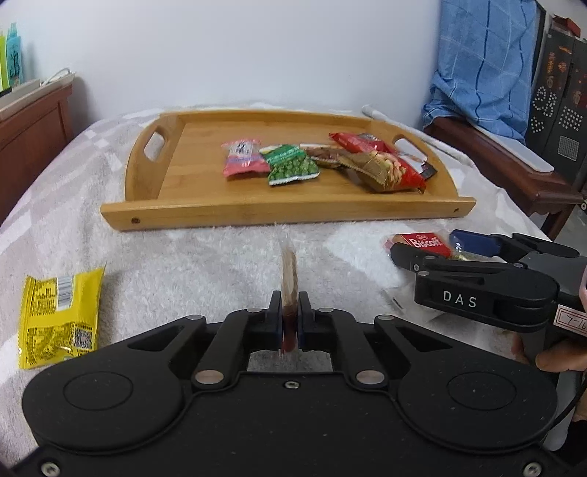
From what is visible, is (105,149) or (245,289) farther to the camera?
(105,149)

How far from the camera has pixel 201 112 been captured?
0.374m

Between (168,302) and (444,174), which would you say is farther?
(444,174)

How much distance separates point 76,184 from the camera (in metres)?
0.257

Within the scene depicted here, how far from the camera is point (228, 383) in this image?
58 millimetres

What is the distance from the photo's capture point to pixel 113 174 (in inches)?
10.70

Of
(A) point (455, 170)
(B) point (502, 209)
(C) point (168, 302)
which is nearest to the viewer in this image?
(C) point (168, 302)

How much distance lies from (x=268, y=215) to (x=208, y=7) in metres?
0.556

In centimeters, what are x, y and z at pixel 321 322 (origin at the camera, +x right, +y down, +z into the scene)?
(1.1, 3.2, 10.3)

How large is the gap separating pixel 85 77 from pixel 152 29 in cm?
20.8

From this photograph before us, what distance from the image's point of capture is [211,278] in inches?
7.43

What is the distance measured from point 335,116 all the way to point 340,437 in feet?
1.491

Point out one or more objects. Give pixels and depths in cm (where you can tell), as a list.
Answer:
- wooden tray [257, 216]: 22.2 cm
- yellow snack packet [60, 315]
- wooden bench [507, 161]: 46.7 cm
- white towel [183, 264]: 19.3 cm
- wrapped Biscoff biscuit [289, 279]

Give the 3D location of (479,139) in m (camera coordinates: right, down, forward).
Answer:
(0.474, -0.249, 0.548)

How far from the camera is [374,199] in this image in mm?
235

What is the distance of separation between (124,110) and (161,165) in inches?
18.00

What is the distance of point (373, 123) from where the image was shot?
1.421 ft

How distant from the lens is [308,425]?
4.6cm
